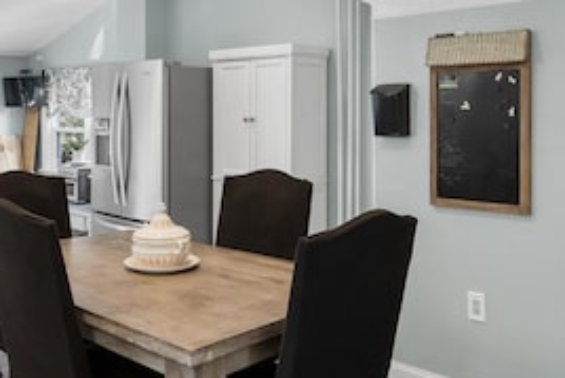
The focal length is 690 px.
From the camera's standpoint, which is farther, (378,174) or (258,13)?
(258,13)

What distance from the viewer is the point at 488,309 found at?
3.20m

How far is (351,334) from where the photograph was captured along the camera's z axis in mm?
1905

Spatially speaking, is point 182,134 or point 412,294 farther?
point 182,134

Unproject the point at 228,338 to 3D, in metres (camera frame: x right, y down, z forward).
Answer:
(-0.15, 0.39, 1.86)

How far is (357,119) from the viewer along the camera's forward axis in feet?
13.7

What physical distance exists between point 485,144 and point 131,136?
2.50 m

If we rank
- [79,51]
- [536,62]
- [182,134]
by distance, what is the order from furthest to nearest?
1. [79,51]
2. [182,134]
3. [536,62]

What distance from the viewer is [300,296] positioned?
67.6 inches

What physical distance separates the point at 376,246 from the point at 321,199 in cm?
246

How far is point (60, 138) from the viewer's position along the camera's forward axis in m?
6.38

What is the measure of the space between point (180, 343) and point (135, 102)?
3093mm

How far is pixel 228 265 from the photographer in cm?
268

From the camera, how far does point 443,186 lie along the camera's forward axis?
3271 mm

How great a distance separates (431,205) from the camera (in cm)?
333

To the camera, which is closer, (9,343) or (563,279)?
(9,343)

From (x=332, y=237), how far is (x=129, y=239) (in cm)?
172

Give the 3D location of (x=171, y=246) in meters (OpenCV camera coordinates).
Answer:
(-0.41, 0.20, 2.51)

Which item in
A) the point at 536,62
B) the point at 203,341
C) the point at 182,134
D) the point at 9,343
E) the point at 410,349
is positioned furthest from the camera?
the point at 182,134

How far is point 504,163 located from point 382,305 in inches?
52.7

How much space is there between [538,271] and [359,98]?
60.9 inches

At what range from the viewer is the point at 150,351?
6.24ft

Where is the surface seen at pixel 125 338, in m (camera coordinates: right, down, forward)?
(-0.44, 0.42, 1.95)
